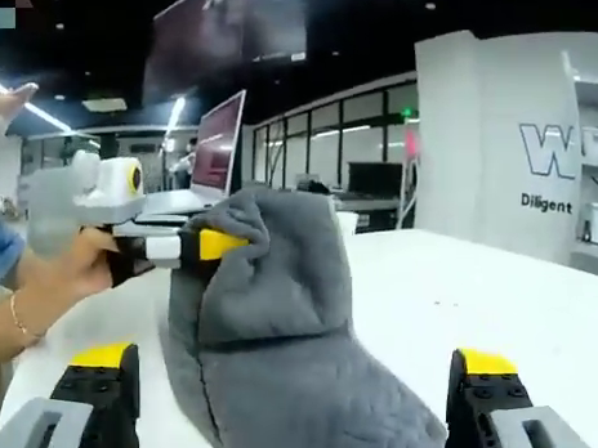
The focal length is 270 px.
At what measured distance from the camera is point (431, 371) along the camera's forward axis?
0.234 metres

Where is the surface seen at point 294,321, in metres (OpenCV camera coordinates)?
(-0.003, 0.088, 0.237)

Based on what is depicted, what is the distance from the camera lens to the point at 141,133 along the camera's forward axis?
448.8 cm

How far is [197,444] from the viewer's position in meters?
0.141

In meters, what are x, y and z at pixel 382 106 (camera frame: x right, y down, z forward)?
(1.251, -1.751, 3.676)

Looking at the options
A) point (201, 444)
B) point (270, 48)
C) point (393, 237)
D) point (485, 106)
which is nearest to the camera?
point (201, 444)

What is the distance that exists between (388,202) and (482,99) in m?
1.464

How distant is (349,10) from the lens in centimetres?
209.4

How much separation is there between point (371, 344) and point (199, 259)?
8.53 inches

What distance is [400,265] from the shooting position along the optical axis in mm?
598

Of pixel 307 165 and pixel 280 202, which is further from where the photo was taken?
pixel 307 165

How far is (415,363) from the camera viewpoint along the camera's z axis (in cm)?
25.1

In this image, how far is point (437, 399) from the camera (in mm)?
191

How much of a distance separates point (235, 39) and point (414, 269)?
668mm

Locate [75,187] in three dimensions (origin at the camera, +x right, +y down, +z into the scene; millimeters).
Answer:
(-211, -36, 194)

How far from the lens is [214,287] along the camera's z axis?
0.238m

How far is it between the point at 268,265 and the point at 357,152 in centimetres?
420.3

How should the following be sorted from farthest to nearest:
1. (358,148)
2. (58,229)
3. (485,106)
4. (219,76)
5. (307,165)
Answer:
(307,165) > (358,148) > (485,106) > (219,76) > (58,229)

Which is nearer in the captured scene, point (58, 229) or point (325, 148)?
point (58, 229)

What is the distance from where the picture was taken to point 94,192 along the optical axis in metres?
0.204

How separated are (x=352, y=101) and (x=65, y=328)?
15.143 feet

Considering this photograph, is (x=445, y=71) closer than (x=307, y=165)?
Yes

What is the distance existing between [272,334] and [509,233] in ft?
8.515
